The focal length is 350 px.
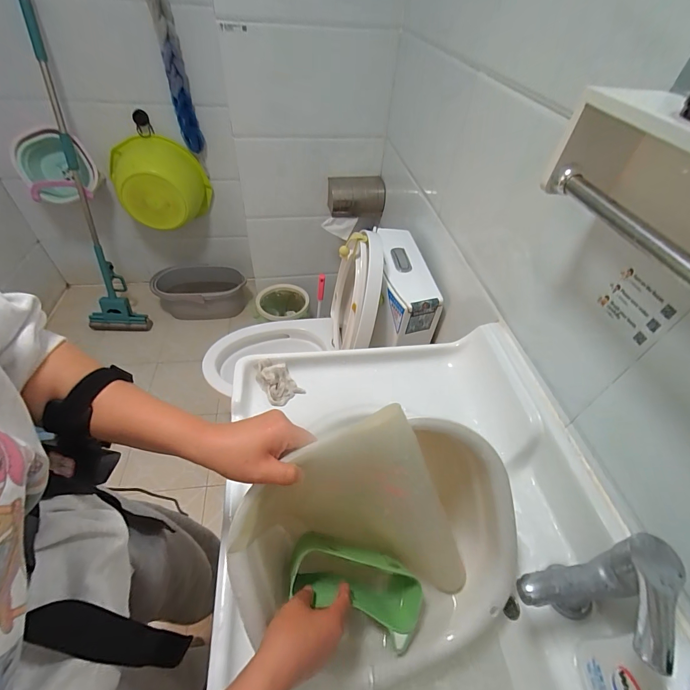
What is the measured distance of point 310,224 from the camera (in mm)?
1450

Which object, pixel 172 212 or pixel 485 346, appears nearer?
pixel 485 346

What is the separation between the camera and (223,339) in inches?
46.27

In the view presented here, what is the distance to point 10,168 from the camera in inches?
55.29

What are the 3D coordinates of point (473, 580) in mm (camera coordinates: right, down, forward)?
(161, 295, 437)

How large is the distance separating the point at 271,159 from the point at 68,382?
1210 mm

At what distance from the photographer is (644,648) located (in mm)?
276

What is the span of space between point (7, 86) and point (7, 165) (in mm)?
292

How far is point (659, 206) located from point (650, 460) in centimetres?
30.7

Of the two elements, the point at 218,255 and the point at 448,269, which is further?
the point at 218,255

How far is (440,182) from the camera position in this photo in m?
1.250

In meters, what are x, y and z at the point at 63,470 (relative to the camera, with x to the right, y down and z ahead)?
(-0.266, 0.119, 0.328)

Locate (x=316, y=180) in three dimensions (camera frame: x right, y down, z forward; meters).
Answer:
(-0.110, -0.634, 1.340)

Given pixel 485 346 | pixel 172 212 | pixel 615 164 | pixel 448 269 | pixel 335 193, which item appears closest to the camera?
pixel 615 164

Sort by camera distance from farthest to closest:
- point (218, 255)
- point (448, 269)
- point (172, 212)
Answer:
point (218, 255), point (172, 212), point (448, 269)

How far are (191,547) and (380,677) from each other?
430 mm

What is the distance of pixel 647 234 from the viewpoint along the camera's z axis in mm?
296

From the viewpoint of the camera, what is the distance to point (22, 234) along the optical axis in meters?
1.613

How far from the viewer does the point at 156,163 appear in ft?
4.896

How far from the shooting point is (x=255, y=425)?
0.331 m

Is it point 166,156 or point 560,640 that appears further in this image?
point 166,156

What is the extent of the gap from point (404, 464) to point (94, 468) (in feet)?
0.984

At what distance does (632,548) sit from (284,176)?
55.45 inches
